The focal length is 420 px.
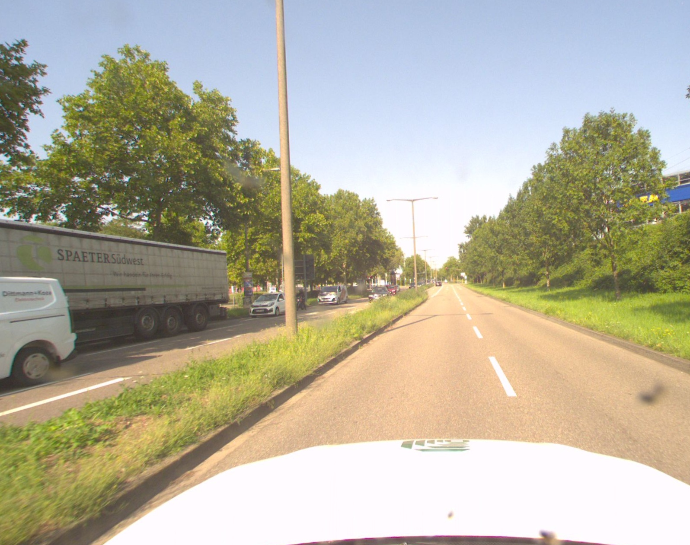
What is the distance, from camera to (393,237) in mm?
75440

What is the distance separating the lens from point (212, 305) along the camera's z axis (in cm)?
2099

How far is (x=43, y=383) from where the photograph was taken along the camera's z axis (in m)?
8.80

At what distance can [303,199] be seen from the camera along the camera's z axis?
36.0m

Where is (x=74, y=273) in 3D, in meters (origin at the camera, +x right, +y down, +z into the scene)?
(-7.24, 0.05, 13.42)

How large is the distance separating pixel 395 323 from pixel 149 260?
8947mm

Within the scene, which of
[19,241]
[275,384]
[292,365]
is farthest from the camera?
[19,241]

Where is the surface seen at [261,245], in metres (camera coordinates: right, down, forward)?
(-7.39, -2.46, 42.23)

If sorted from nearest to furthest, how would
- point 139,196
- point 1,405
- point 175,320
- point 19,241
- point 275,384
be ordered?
point 275,384 → point 1,405 → point 19,241 → point 175,320 → point 139,196

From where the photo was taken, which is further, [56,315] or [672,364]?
[56,315]

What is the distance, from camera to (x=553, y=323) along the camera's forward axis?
14.2 m

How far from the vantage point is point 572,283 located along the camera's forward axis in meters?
33.6

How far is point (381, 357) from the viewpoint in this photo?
8.60m

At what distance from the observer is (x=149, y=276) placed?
16.5 m

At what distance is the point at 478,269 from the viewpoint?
7573 cm

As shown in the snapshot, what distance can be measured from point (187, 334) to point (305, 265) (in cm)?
2719

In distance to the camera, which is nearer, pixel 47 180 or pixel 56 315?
pixel 56 315

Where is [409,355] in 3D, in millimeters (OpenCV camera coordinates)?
(1427, 1765, 8868)

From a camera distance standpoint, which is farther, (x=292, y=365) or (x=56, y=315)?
(x=56, y=315)

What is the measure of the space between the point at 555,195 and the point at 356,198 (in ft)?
149

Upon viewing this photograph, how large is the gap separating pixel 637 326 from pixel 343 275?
6850cm

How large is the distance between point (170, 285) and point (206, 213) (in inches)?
400

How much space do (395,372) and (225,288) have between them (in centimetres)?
1528
